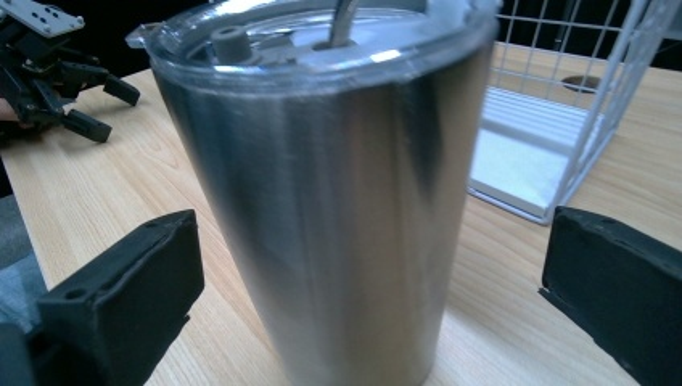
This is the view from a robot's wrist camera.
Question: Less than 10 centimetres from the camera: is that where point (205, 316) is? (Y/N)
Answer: N

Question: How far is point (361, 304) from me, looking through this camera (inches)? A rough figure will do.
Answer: 4 inches

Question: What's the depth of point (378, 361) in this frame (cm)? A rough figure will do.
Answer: 13 centimetres

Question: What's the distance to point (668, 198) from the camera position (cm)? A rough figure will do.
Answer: 25 centimetres

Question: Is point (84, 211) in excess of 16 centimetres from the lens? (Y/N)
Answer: Y

